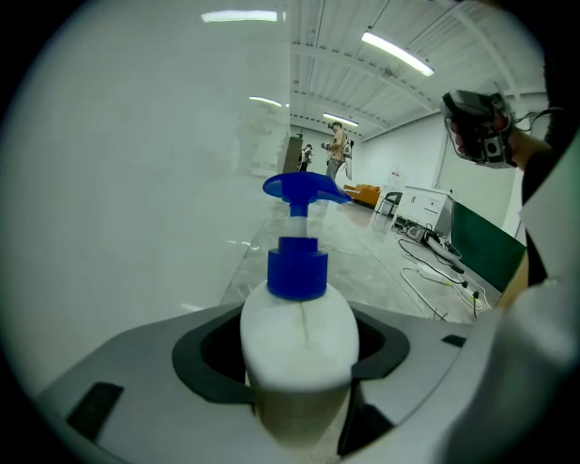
is the camera less than 130 cm away from point <376, 117>

No.

Report the depth value at point <389, 168>. Answer in cm. Round it.

330

Checking: how far is point <273, 261> from my camera right now? Answer in cm. Round it.

7

Tell me the distance from the viewpoint to point <353, 115>. Answer in cm. Round it.

327

distance from camera to point <354, 159>? Answer in cm. Round it.

500

What's the distance from my viewpoint to point <358, 162>? Answer in cm. Round it.

501

